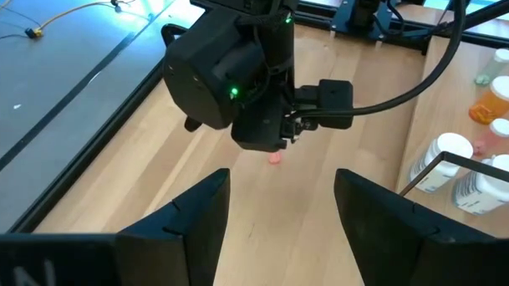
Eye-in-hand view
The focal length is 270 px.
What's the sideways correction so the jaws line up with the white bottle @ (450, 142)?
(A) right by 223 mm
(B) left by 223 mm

(A) right by 223 mm

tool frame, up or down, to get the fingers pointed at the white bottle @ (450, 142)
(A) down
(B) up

(A) down

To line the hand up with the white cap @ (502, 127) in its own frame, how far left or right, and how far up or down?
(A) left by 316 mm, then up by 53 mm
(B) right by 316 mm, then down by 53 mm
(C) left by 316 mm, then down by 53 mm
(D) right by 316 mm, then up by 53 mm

(B) right by 316 mm, then down by 53 mm

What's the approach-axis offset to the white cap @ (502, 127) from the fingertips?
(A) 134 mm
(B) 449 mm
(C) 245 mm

(C) 245 mm

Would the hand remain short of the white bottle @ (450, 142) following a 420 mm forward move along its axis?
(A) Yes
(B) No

(B) No

